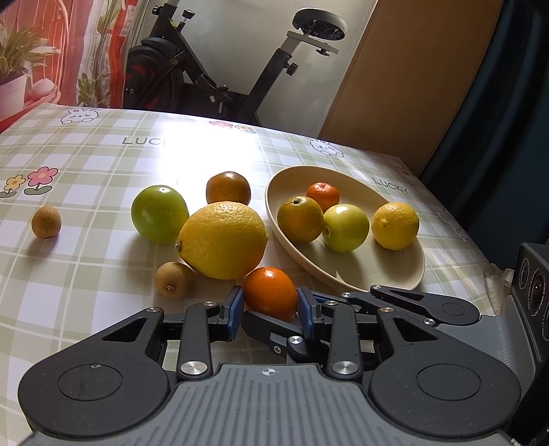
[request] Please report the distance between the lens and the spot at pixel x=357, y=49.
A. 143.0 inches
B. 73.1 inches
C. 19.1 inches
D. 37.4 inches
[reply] C
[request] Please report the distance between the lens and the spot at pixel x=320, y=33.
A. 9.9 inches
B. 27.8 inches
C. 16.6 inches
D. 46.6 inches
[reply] B
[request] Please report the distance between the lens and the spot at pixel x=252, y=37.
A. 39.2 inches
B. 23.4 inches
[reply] A
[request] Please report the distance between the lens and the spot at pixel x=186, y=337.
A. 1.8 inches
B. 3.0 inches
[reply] B
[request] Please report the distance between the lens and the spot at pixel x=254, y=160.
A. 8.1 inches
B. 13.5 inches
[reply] B
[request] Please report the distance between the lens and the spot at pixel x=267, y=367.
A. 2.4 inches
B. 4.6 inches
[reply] A
